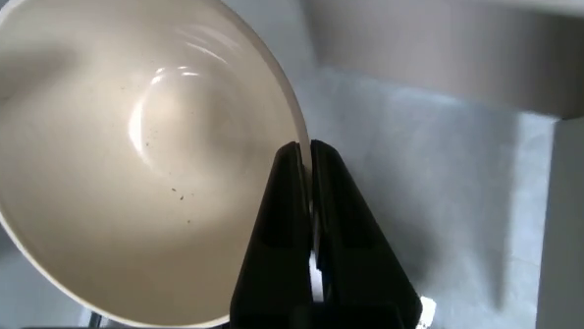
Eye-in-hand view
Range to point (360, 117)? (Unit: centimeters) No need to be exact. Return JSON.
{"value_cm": 64}
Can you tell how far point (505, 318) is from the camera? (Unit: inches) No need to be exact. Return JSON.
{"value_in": 24}
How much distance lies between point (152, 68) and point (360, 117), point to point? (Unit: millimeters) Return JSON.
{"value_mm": 532}
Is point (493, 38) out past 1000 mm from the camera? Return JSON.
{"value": false}
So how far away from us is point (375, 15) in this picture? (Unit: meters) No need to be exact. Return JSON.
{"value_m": 0.53}
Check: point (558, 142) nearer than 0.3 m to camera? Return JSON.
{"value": false}
